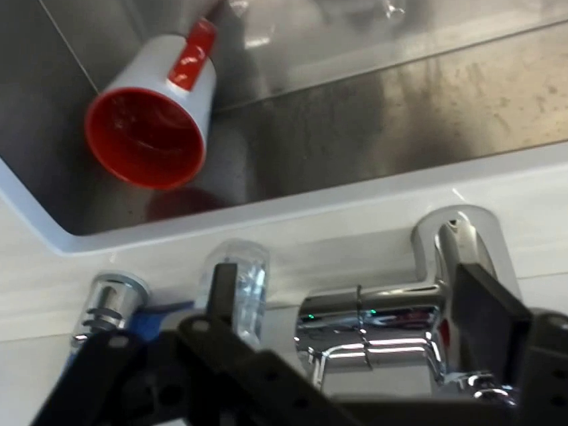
Give me the depth of the red-and-white mug at (148,126).
Somewhere near 40.1 centimeters.
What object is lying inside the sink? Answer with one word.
Mug
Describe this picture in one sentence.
A white mug with a red inside and red handle lies on its side in a metal sink, with a chrome faucet and a clear container on the white surface beside it and dark gripper parts at the bottom edge.
